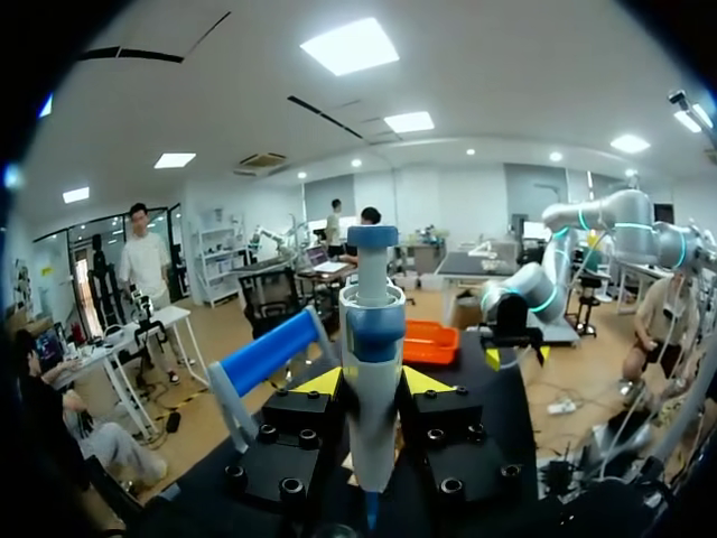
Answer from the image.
Input: closest to cam between pixel (x=511, y=112) and the pipette at (x=372, y=325)? Answer in JSON.
Output: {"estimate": "pipette at (x=372, y=325)"}
Input: From this vantage point, how far off is pixel (x=542, y=170)? (in m) Answer in JSON.
Output: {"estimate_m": 3.97}
Input: So how far away from us is pixel (x=392, y=176) in this picture? (in m) Answer in JSON.
Output: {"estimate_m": 5.40}
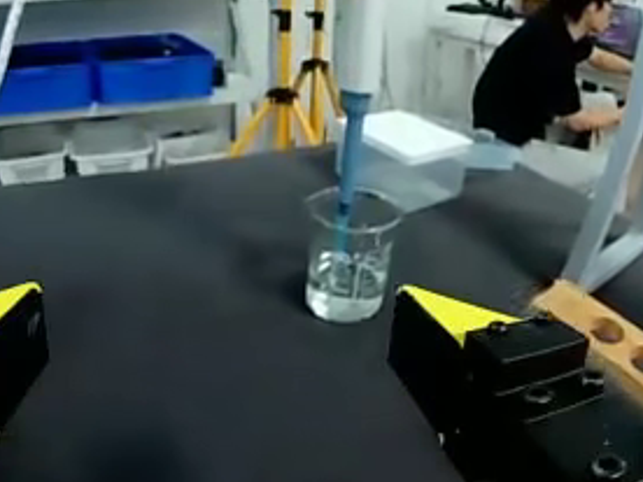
Input: closest to cam between pixel (x=287, y=131) and pixel (x=140, y=80)? Answer in JSON.
Output: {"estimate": "pixel (x=140, y=80)"}
Input: From this vantage point, how far off is pixel (x=585, y=47)? (in m) Answer in JSON.
Output: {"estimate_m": 1.40}
Input: So how far away from us is pixel (x=422, y=29) in this picture? (in m) Answer in JSON.
Output: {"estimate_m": 2.68}
